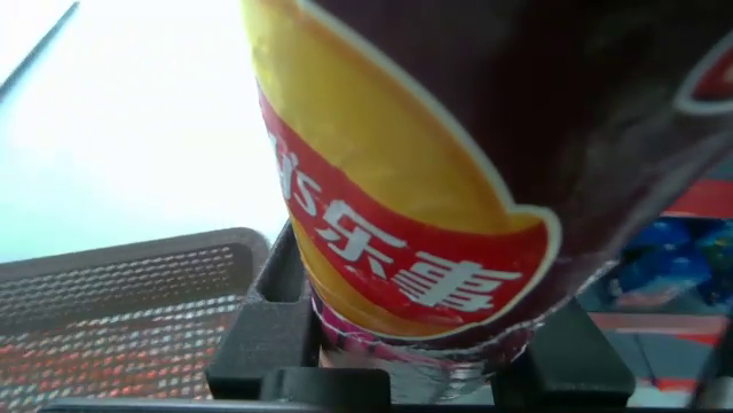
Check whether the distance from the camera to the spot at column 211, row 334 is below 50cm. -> Yes.
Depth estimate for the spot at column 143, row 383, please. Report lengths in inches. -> 14.3
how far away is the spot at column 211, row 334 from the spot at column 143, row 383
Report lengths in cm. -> 7.4
